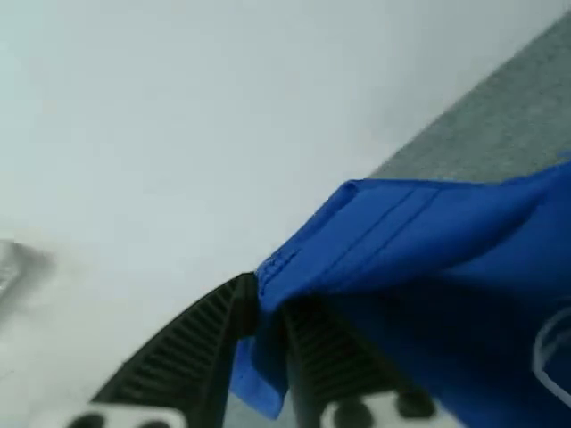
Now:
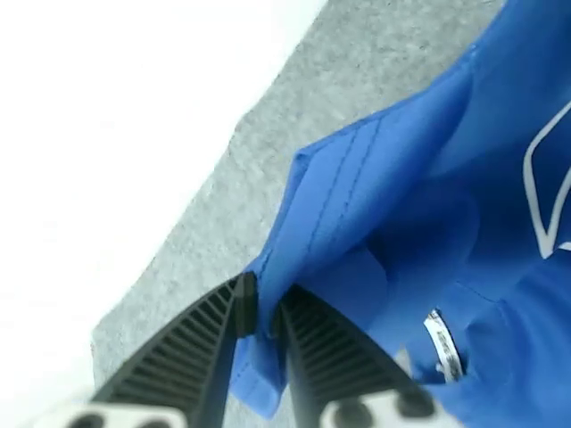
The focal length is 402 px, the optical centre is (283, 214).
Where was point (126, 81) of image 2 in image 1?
[248, 176]
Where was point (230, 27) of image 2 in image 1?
[323, 158]
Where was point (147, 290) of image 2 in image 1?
hidden
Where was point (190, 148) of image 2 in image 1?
[272, 227]
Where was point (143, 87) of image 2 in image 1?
[257, 182]
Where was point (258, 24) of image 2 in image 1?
[341, 160]
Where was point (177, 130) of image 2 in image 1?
[267, 213]
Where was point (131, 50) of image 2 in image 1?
[259, 159]
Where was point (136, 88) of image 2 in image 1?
[253, 181]
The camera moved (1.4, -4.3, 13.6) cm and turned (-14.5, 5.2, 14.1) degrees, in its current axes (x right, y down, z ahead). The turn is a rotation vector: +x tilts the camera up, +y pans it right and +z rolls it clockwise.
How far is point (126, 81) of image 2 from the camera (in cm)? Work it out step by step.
In image 1: (248, 176)
Lens distortion: small
Without the rotation = (248, 176) rotated by (14.5, -5.2, -14.1) degrees = (186, 84)
Parallax in x = 186 - 126 = 60 px
Pixels from centre = 186 - 283 = -97 px
Depth = (focal length * move right - pixels from centre * move ahead) / parallax = (402 * 1.4 - (-97) * 13.6) / 60 = (562.8 - (-1319.2)) / 60 = 1882 / 60 = 31.4 cm
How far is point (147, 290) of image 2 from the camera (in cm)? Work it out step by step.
In image 1: hidden, so can't triangulate
Depth by eye ~ 46.5 cm
